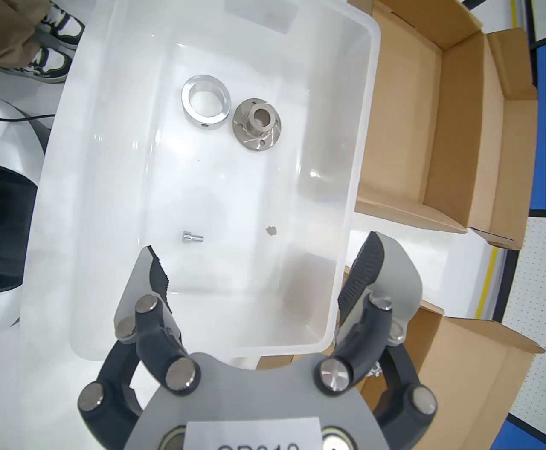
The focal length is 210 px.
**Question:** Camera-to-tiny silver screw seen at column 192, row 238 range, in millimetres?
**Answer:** 230

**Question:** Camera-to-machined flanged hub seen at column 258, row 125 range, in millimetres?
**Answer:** 220

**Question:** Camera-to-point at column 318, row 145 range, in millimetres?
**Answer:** 218

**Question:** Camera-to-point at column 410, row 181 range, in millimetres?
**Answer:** 324

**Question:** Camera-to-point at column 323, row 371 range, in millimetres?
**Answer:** 54

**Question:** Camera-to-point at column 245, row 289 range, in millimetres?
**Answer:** 249

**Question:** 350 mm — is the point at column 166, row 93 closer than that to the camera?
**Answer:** Yes

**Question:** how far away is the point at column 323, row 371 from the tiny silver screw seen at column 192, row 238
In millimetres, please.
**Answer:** 204

